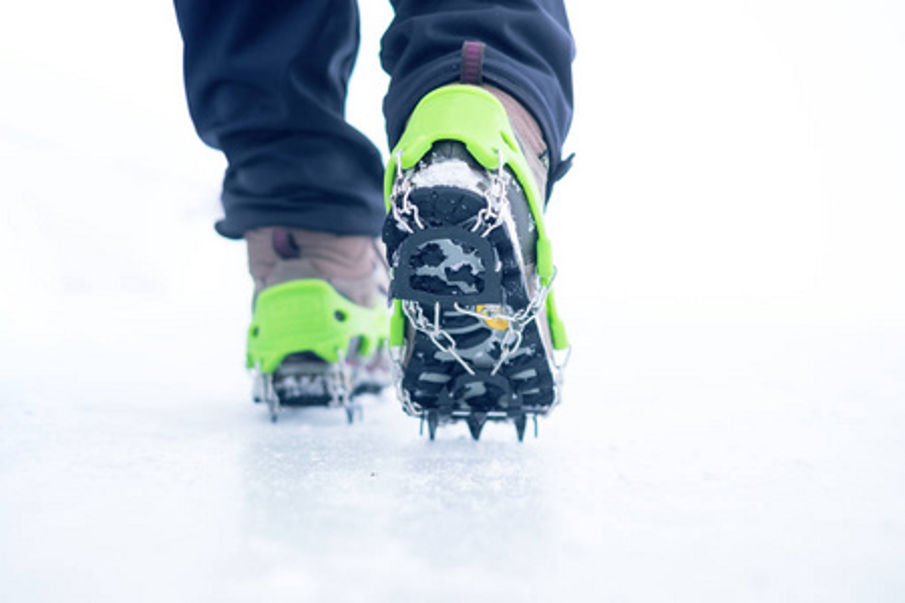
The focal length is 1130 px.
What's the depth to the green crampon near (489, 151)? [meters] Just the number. 0.711
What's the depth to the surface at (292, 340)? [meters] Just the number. 0.940
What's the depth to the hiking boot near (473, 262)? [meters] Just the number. 0.711
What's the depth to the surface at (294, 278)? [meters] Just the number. 0.965
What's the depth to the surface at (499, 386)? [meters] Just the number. 0.787
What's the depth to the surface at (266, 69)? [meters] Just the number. 0.954
